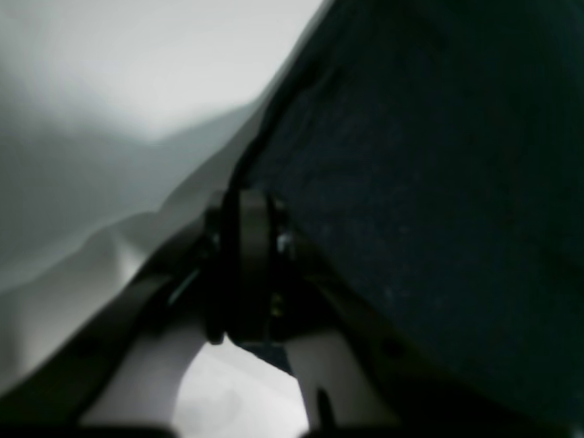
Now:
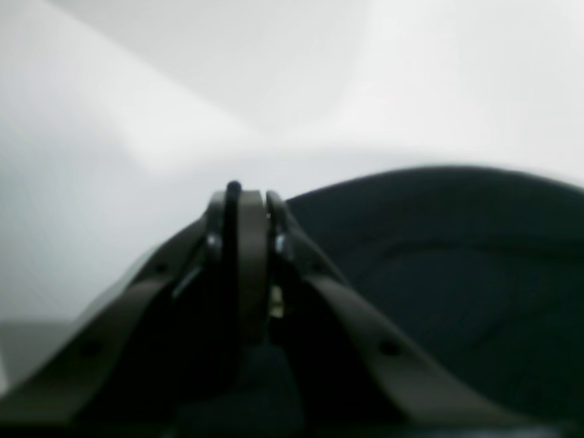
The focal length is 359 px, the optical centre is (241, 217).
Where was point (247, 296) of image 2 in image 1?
moved
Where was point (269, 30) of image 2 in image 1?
out of view
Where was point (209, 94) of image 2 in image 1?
out of view
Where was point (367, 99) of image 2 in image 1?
out of view
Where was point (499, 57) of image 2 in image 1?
out of view
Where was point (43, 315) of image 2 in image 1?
out of view
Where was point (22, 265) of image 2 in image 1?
out of view
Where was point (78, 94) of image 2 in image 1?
out of view
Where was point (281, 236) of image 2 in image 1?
on the gripper
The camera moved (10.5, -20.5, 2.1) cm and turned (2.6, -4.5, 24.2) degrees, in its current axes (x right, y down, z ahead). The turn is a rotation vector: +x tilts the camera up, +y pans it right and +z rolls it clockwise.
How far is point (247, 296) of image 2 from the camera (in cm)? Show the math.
Same point in image 1: it moved, so can't triangulate
Depth by eye: about 10.0 cm
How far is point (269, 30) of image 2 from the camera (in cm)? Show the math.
Same point in image 1: out of view, so can't triangulate
Depth by eye: about 20.3 cm
